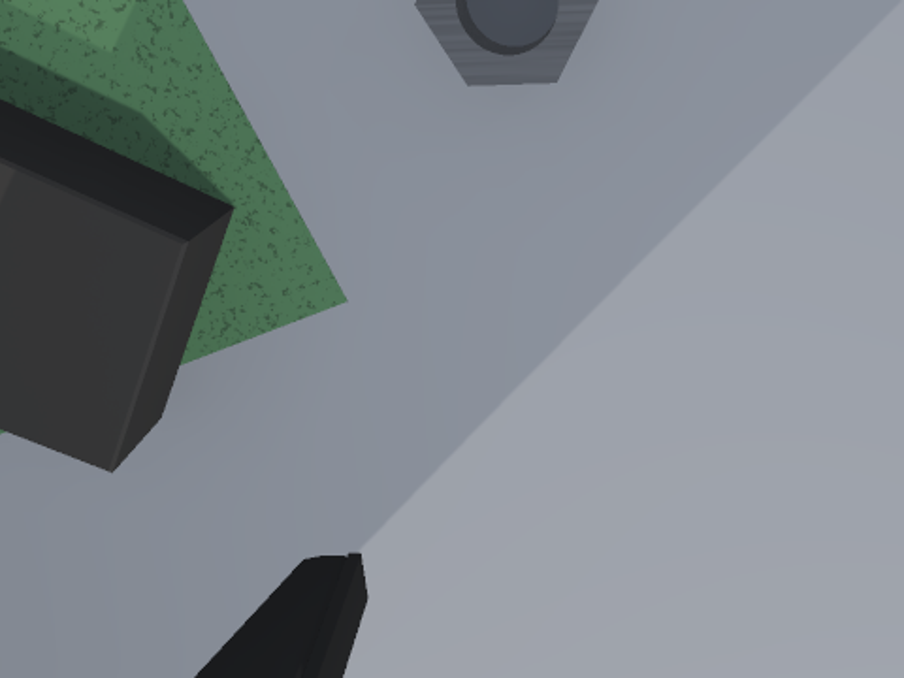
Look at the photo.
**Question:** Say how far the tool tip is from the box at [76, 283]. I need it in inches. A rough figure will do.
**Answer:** 6

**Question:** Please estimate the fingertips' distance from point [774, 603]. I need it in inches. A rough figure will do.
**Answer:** 6

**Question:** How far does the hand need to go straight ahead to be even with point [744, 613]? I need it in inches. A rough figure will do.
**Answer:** 4

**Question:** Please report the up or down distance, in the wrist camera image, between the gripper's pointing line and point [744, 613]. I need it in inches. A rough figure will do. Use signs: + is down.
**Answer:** 4

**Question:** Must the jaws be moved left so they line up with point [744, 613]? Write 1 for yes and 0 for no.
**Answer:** 0

